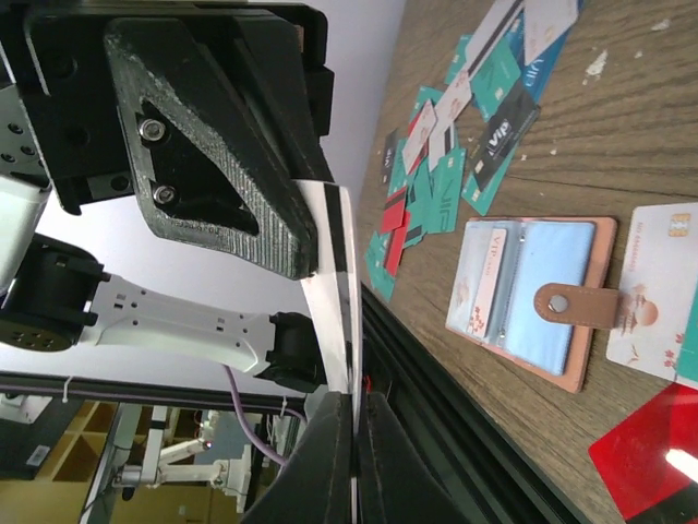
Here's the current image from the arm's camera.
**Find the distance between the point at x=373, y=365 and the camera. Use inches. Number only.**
21.2

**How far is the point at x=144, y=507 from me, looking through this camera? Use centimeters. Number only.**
365.3

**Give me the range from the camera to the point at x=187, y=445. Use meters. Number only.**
1.360

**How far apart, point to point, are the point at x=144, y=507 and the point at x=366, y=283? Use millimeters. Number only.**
4069

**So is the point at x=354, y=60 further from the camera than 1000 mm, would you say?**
no

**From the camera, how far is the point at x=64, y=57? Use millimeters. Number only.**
112

